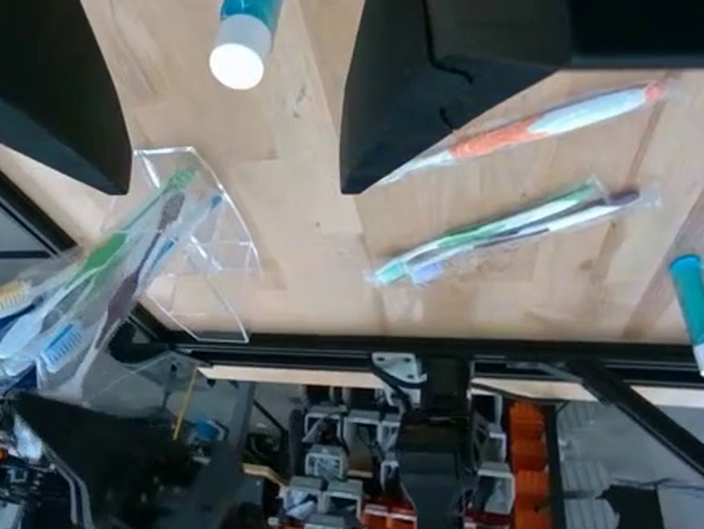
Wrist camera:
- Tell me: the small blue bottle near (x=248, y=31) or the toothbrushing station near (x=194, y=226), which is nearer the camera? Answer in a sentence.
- The small blue bottle is in front.
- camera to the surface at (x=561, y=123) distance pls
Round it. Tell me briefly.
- Roughly 33 centimeters from the viewpoint.
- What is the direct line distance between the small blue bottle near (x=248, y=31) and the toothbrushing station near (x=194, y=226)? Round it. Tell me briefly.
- Best guess: 21 centimeters.
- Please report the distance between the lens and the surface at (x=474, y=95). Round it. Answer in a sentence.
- The surface at (x=474, y=95) sits about 7 centimeters away.
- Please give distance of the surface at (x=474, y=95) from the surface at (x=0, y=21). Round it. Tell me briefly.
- Looks like 6 centimeters.
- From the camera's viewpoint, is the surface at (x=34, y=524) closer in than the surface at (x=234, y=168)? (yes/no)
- no
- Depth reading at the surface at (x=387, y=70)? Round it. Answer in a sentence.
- The depth is 7 centimeters.
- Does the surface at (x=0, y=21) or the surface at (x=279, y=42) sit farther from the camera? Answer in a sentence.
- The surface at (x=279, y=42) sits farther back.
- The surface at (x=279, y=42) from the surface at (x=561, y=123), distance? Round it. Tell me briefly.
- roughly 17 centimeters
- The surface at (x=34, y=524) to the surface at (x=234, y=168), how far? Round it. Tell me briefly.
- 394 centimeters or so.
